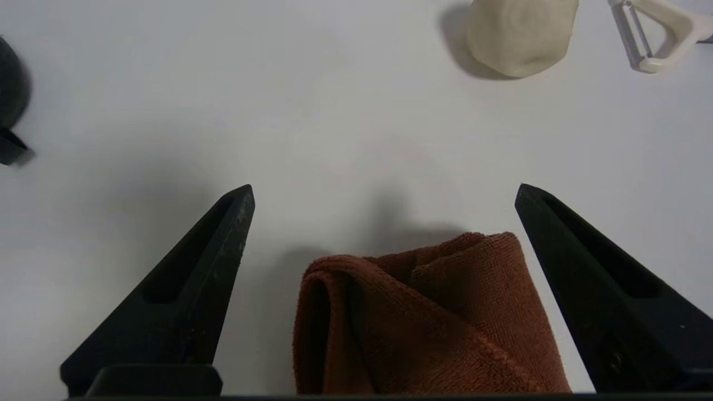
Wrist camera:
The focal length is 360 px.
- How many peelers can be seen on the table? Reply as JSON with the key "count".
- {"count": 1}
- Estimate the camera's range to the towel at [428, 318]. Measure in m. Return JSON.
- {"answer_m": 0.138}
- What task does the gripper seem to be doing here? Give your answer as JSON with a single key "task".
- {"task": "picking up or handling a brown cloth"}
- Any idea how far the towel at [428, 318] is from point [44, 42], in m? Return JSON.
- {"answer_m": 0.275}
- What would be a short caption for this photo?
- Gripper above a brown cloth
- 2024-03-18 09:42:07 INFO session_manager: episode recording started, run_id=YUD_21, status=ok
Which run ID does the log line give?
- The run ID in the log is YUD_21.
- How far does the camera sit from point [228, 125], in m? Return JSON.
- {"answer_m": 0.216}
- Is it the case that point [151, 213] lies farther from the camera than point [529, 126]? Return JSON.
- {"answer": false}
